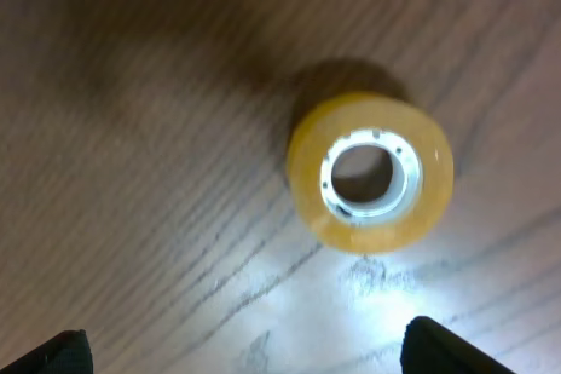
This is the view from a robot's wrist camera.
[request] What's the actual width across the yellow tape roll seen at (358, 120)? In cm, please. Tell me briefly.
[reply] Edge to edge, the yellow tape roll seen at (358, 120) spans 5 cm.
